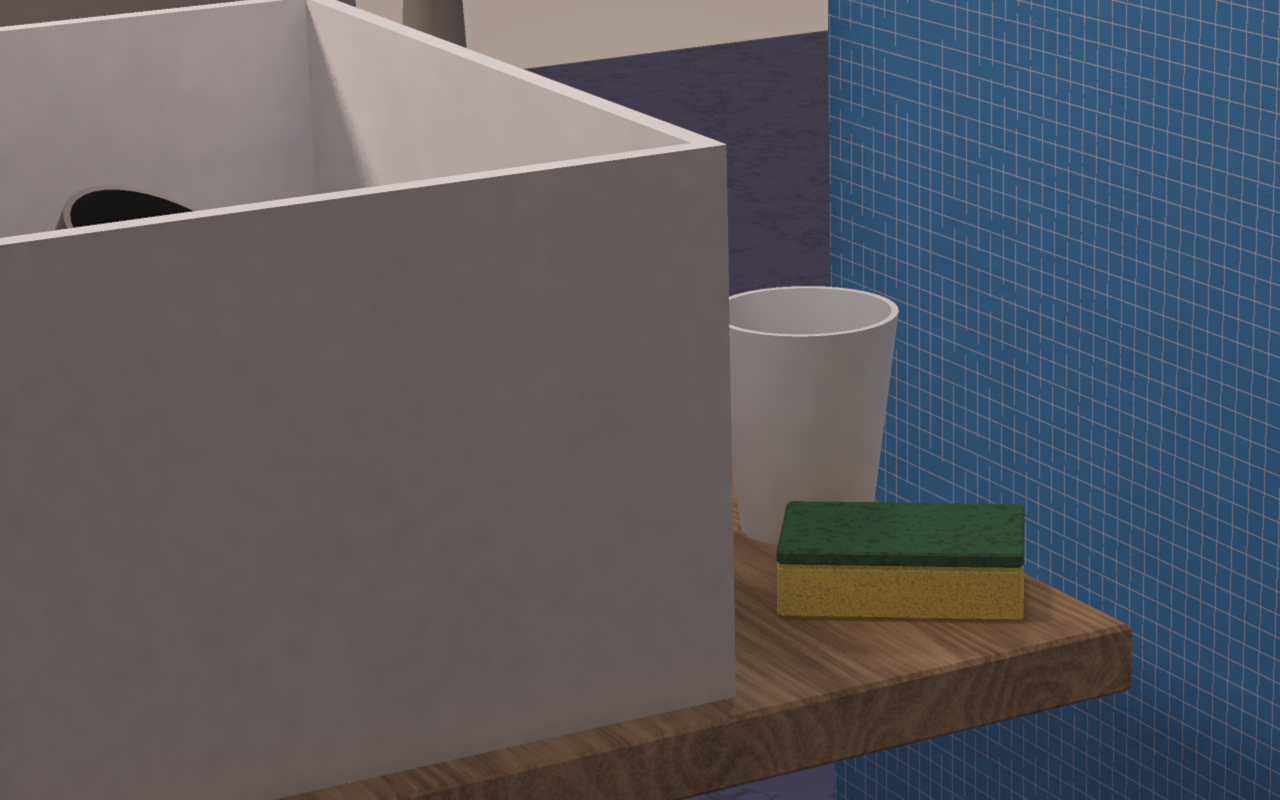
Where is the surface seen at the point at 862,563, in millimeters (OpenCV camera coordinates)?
(91, 67, 1357)

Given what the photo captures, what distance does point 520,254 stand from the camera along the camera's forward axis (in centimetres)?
119.6

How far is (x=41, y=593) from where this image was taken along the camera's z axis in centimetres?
114.2

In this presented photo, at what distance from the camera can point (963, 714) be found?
4.341 ft

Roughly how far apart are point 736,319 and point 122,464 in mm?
406

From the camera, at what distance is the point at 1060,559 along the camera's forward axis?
203.2cm

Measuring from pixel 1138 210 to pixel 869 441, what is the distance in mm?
508

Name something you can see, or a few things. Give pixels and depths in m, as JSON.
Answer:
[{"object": "sponge", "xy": [901, 561], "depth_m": 1.355}]

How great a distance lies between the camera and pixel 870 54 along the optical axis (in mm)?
2133

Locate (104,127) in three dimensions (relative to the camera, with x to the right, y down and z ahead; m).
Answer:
(-0.247, -0.126, 1.523)

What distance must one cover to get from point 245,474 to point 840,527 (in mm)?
315

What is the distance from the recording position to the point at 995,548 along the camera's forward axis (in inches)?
53.43

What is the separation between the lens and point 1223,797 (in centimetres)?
192.2

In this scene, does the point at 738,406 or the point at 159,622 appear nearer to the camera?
the point at 159,622

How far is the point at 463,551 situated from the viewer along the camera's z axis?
3.989ft

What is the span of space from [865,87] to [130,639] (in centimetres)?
107.4

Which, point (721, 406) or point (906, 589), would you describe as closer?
point (721, 406)

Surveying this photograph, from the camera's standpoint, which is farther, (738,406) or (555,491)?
(738,406)
